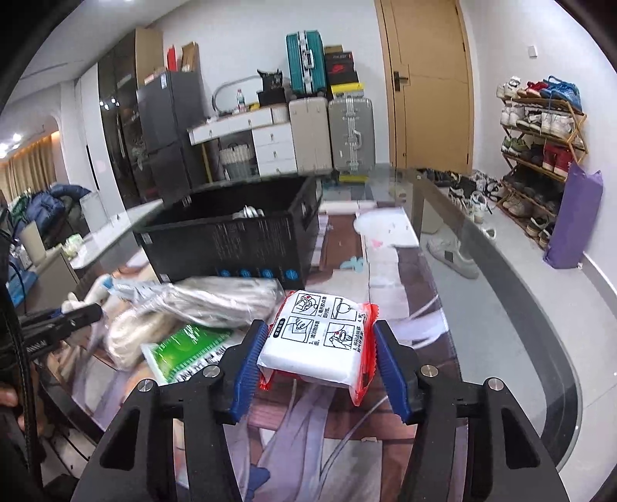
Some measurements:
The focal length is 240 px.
From the viewpoint of this photo, the spot at (301, 269) is 0.20 m away.
The distance between the lens and the spot at (399, 83) is 1.66 m.
The range from the camera to the spot at (152, 178) is 2.03 m.
A string stretched from the spot at (301, 269) to the spot at (199, 178) would measure 2.40 m.
Behind the spot at (207, 134), at a greater camera distance, sits the spot at (199, 178), by 0.35 m.
Measured from the camera, the spot at (397, 83) is 1.67 m away.
The spot at (421, 166) appears at a camera distance of 2.16 m.
